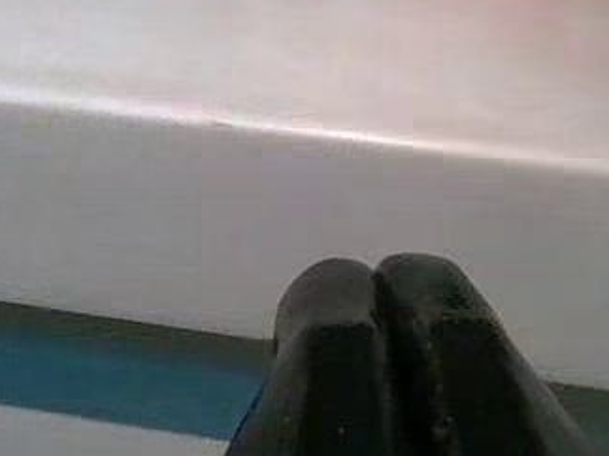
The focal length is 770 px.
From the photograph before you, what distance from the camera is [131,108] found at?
123mm

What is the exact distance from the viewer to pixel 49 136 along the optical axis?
0.407 ft

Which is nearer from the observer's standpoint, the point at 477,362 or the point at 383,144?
the point at 477,362

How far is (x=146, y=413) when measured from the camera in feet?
0.53

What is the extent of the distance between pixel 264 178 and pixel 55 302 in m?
0.05

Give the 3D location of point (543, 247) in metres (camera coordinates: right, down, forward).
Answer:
(0.038, 0.003, 0.118)

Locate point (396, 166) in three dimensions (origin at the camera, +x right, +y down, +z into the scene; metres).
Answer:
(0.014, -0.010, 0.118)

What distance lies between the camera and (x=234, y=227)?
4.80 inches

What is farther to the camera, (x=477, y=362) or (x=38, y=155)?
(x=38, y=155)

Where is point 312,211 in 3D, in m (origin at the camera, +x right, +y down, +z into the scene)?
(0.001, -0.002, 0.118)

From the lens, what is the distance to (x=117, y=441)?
16.6 cm

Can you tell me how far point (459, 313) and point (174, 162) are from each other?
0.181ft

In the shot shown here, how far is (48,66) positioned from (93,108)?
2.6 centimetres

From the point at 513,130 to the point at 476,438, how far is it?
0.07 meters

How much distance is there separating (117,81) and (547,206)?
0.08 m

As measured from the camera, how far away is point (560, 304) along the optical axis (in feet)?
0.40

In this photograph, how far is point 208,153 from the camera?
0.393 feet

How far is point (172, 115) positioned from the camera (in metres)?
0.12

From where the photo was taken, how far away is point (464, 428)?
65 millimetres
